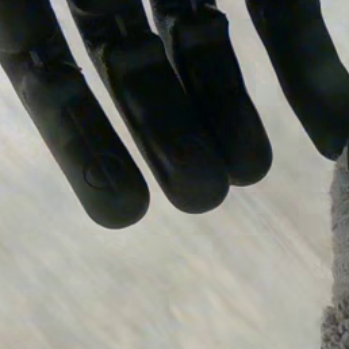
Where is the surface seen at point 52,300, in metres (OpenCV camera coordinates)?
(-0.134, 0.141, 0.607)

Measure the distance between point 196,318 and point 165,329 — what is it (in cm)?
3.8

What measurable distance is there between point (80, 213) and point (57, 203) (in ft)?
0.090

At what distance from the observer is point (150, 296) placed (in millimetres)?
615

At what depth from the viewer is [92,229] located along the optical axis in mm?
625

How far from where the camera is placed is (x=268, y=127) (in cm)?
66.7

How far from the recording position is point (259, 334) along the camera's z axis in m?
0.615

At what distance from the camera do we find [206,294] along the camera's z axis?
62.0cm

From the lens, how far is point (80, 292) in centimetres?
61.1

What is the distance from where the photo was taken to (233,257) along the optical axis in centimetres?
63.1

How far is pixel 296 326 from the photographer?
620 millimetres

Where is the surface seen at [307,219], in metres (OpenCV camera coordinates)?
(0.166, 0.056, 0.648)

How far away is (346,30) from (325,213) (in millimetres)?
251

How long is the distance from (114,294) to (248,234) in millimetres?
171

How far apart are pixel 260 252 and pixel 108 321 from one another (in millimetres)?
194

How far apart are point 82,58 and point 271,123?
24.1cm

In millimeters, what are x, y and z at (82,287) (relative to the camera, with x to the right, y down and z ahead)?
(-103, 128, 612)

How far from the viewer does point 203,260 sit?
24.74 inches
